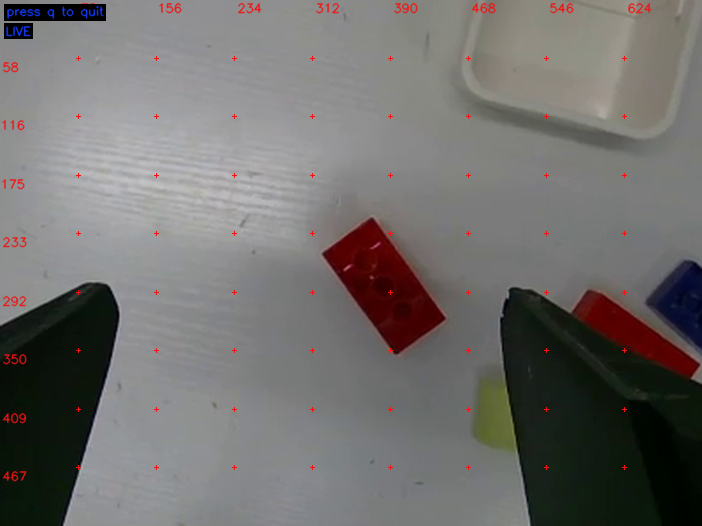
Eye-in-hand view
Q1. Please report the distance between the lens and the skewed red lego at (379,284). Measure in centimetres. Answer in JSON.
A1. {"value_cm": 34.8}

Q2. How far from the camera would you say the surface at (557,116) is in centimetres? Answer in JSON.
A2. {"value_cm": 30.8}

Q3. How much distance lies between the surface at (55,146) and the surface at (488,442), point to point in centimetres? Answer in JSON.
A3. {"value_cm": 27.8}

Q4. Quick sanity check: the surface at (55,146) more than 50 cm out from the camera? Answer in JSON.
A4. {"value": false}

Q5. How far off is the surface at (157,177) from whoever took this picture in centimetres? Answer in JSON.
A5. {"value_cm": 35.8}

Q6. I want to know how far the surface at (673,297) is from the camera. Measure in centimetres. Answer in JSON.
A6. {"value_cm": 36.5}

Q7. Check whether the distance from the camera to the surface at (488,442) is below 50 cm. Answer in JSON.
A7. {"value": true}

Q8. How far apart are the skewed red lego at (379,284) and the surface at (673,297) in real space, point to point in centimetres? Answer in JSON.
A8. {"value_cm": 15.4}

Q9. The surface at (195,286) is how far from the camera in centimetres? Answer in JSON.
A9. {"value_cm": 36.3}

